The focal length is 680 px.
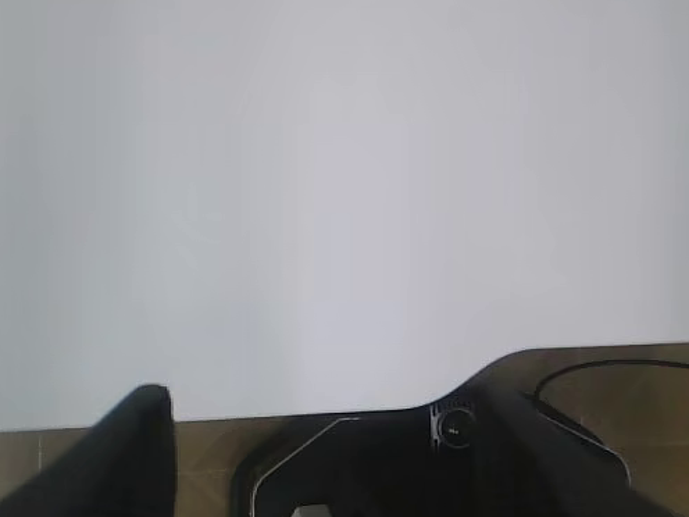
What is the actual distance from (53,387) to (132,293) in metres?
0.05

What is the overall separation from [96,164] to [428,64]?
171 millimetres

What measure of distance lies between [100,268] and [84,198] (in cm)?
3.4

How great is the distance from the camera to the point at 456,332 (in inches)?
13.43

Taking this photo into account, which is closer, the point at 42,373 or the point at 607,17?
the point at 42,373

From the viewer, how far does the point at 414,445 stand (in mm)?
972

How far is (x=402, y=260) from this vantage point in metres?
0.34

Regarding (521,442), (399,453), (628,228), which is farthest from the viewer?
(399,453)

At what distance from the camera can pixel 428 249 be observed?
34.2 centimetres

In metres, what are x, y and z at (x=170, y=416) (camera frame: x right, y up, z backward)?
(-0.030, -0.027, -0.115)

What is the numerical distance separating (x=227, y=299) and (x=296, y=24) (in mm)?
140

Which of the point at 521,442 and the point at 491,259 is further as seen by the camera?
the point at 491,259

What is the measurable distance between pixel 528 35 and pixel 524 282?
0.420 feet

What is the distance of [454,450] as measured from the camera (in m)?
0.94

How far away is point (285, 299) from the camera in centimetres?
32.8

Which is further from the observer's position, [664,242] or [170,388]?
[664,242]

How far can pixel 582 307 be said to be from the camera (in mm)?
354

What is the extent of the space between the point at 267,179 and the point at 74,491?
25.6 cm

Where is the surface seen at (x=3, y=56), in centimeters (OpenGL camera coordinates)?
(-15.8, 9.3, -31.1)

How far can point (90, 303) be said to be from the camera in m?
0.31

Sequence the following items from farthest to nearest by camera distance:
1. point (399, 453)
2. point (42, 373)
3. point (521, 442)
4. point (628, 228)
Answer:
point (399, 453), point (628, 228), point (42, 373), point (521, 442)

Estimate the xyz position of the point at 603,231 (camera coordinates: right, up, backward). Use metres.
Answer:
(0.133, 0.014, -0.359)

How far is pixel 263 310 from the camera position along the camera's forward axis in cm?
32.5
